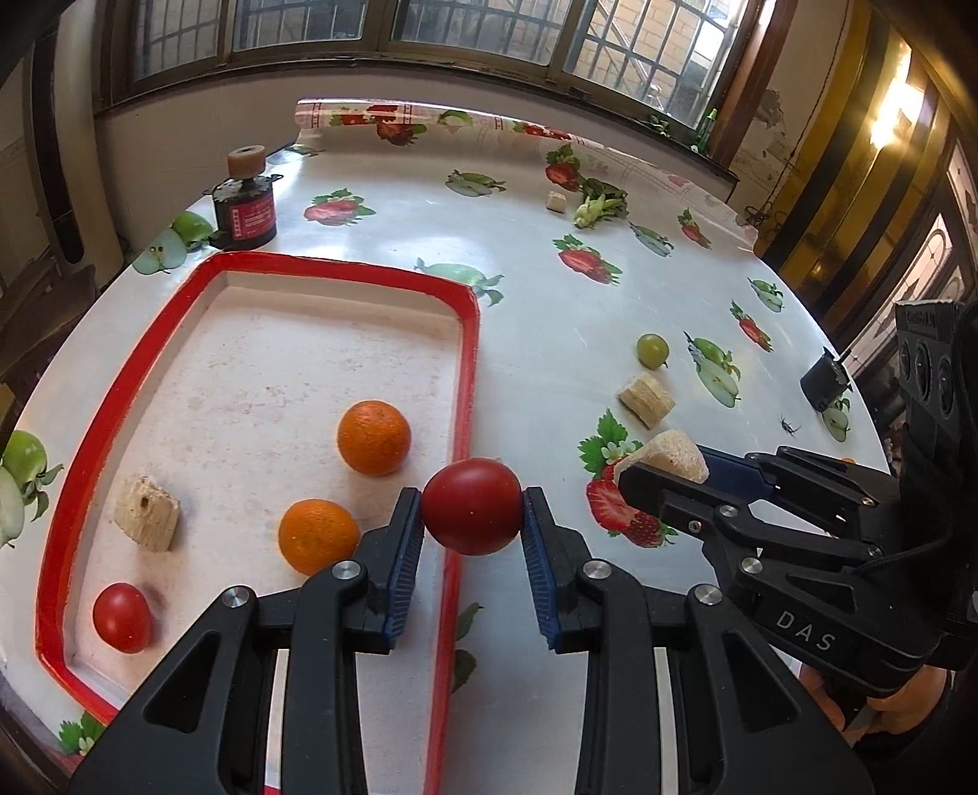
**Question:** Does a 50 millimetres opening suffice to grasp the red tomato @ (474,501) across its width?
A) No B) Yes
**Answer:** B

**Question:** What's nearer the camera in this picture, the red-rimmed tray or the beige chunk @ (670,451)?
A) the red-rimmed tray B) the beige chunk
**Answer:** B

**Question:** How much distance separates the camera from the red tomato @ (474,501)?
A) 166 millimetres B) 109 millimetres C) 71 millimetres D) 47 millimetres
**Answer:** B

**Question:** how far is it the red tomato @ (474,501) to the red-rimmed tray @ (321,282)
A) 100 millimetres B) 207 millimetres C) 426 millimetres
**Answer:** B

